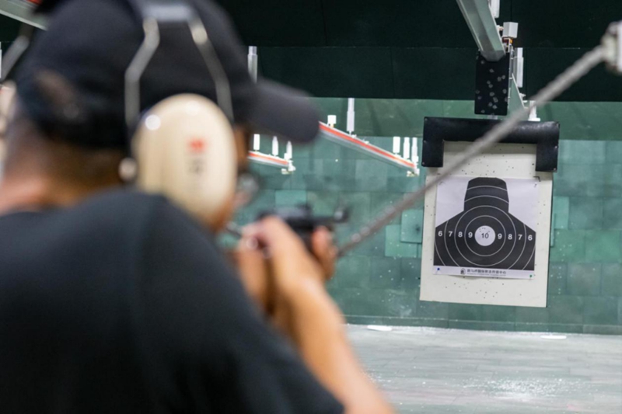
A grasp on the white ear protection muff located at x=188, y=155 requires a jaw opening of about 0.08m.
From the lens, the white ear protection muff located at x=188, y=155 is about 1.26m away.
